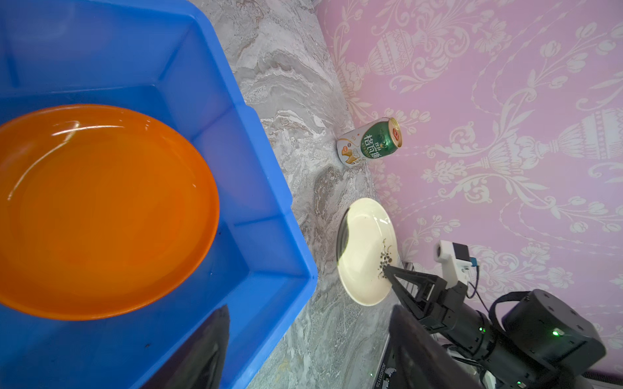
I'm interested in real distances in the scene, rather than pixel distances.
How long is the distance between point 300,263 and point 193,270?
0.314 ft

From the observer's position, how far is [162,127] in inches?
7.86

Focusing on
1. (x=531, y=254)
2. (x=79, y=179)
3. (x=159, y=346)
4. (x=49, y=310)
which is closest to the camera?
(x=49, y=310)

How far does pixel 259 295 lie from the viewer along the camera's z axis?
0.219 m

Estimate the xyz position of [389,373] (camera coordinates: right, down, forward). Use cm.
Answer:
(15.4, 32.9, 44.2)

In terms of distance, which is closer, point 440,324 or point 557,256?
point 440,324

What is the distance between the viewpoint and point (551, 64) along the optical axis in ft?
1.238

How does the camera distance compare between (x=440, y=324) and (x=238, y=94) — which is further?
(x=440, y=324)

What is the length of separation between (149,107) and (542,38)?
592mm

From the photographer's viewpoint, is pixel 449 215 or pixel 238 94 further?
pixel 449 215

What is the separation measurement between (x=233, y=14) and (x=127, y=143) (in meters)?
0.243

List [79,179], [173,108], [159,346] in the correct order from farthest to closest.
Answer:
[173,108], [159,346], [79,179]

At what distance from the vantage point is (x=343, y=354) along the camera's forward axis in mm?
376

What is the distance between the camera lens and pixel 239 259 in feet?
0.844

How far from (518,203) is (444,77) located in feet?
0.982

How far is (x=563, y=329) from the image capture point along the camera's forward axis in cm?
25.0

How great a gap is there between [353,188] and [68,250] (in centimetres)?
42.9

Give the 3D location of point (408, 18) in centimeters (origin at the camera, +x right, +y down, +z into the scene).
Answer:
(20.0, -34.0, 45.3)

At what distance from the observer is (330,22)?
534 mm

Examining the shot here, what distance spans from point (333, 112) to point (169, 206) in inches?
14.68

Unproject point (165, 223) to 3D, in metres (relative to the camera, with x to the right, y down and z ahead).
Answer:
(-0.131, 0.024, 0.198)

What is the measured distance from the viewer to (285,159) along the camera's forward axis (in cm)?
34.7

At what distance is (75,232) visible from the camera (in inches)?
6.19
